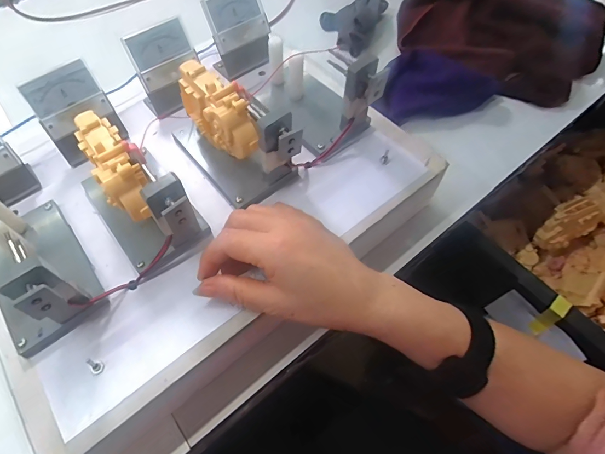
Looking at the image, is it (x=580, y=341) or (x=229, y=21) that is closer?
(x=229, y=21)

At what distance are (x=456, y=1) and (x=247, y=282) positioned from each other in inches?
21.04

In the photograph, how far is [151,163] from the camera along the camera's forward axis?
0.352 metres

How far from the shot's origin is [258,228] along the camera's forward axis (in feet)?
0.892

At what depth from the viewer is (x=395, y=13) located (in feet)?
1.950

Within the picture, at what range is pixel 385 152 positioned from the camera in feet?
1.180

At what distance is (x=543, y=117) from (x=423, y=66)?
6.76 inches

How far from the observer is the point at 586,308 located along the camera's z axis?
0.568m

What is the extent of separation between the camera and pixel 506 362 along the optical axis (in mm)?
292

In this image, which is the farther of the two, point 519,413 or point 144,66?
point 144,66

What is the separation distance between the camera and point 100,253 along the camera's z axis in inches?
12.08

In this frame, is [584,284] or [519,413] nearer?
[519,413]

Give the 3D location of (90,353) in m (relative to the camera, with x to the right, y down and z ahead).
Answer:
(-0.158, 0.093, 0.265)

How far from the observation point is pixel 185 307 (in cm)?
28.2

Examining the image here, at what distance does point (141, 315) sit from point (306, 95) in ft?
0.891

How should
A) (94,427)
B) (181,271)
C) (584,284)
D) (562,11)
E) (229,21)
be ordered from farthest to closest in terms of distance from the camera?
(584,284) > (562,11) > (229,21) > (181,271) > (94,427)

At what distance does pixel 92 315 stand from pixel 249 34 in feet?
1.075

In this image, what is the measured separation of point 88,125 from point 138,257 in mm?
111

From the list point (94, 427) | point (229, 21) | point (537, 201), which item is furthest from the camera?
point (537, 201)

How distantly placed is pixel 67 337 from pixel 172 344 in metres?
0.083

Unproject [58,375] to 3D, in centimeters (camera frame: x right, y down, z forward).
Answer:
(-17.7, 10.7, 25.7)

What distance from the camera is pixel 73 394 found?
25.2 cm

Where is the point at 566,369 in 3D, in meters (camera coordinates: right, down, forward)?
(0.197, 0.107, 0.307)
